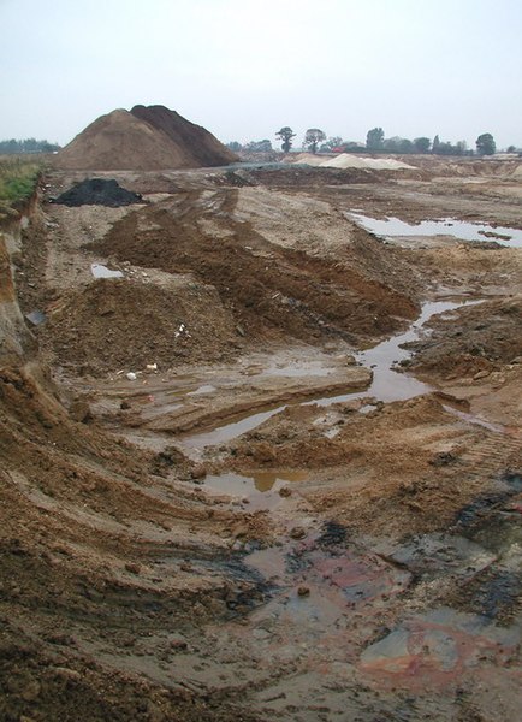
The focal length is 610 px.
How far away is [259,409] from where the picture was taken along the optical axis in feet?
31.9

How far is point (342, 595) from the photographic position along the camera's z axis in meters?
5.59

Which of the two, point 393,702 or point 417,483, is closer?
point 393,702

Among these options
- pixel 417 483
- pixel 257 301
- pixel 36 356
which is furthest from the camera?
pixel 257 301

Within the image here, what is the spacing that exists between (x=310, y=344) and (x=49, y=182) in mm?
25484

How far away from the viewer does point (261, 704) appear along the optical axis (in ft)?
13.6

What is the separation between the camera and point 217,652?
15.3 feet

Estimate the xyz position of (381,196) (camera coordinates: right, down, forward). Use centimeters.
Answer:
(729, -991, 3675)

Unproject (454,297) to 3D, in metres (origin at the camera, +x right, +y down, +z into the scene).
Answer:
(5.08, -1.66, 16.02)

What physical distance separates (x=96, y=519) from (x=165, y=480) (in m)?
1.54

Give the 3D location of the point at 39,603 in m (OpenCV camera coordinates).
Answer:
(-1.53, 1.67, 4.20)

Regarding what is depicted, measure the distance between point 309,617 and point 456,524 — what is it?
1996 mm

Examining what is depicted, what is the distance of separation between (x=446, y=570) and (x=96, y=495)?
3.57 meters

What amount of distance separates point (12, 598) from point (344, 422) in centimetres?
585

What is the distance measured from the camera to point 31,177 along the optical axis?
2603cm

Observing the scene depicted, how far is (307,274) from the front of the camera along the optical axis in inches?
589

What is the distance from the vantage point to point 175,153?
48531 millimetres

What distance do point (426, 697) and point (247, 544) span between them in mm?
2399

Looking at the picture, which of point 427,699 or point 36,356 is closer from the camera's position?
point 427,699

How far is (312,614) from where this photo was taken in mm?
5336

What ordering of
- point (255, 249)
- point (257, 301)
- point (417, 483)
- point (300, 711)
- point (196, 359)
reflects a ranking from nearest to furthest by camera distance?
point (300, 711) → point (417, 483) → point (196, 359) → point (257, 301) → point (255, 249)

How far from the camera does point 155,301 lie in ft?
40.4

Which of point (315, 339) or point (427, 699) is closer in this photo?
point (427, 699)
